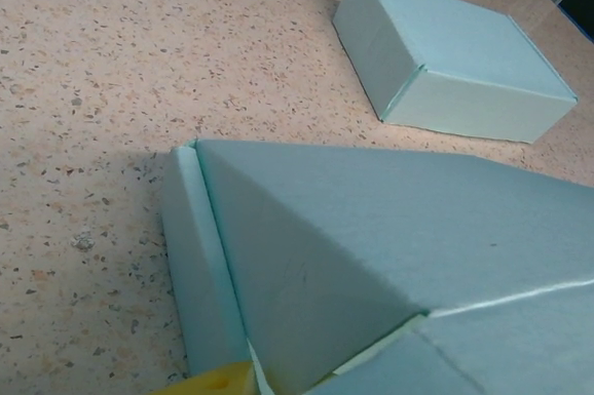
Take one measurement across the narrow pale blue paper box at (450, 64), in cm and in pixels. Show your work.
Real size ≈ 16.5 cm
Edges: (343, 46), (567, 84)
Size in pixels = √((567 - 343)² + (84 - 46)²) = 227 px
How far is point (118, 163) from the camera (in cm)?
16.7
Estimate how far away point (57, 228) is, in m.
0.143
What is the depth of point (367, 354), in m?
0.060
